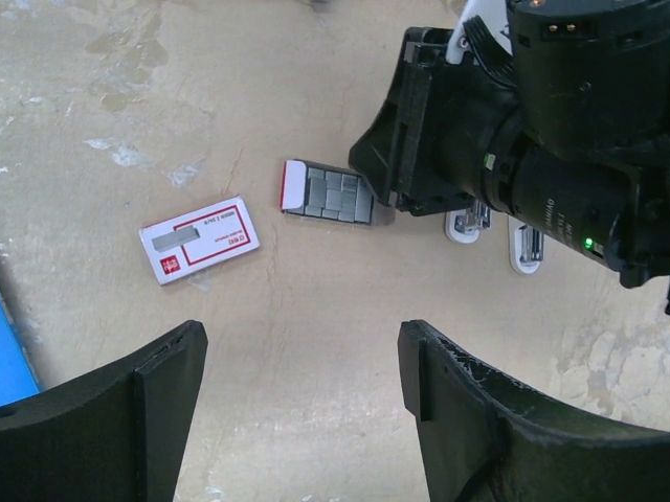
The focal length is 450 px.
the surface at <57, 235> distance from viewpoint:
27.1 cm
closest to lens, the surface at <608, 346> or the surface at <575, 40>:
the surface at <575, 40>
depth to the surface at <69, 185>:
27.6 cm
